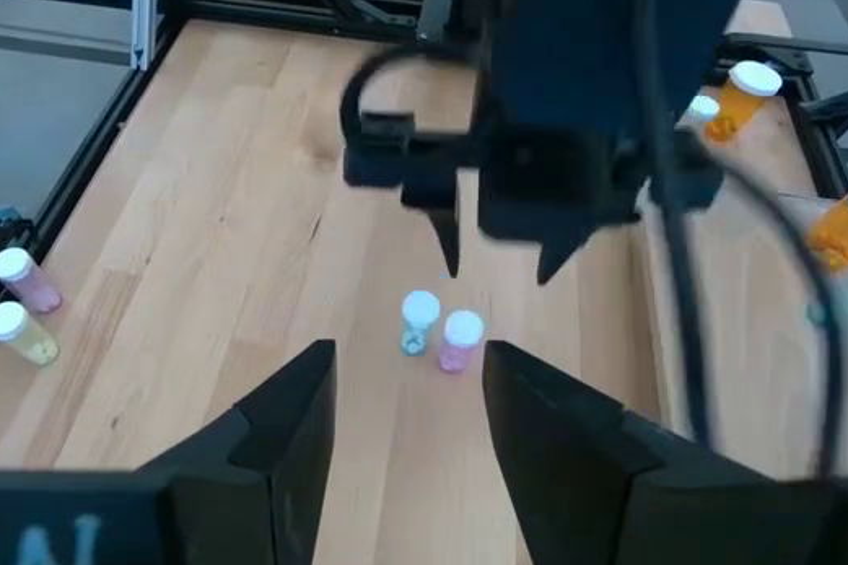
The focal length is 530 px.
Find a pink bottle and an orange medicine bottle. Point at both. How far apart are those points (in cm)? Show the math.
Pink bottle: at (15, 269), depth ≈ 39.0 cm
Orange medicine bottle: at (843, 238), depth ≈ 39.6 cm
Offset across the image ≈ 62.9 cm
Depth offset = 39.6 - 39.0 = 0.6 cm
Straight-line distance = sqrt(offset across the image^2 + depth offset^2) = sqrt(62.9^2 + 0.6^2) = 62.9 cm
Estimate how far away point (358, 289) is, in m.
0.455
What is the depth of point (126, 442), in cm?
38.3
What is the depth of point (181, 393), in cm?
40.4
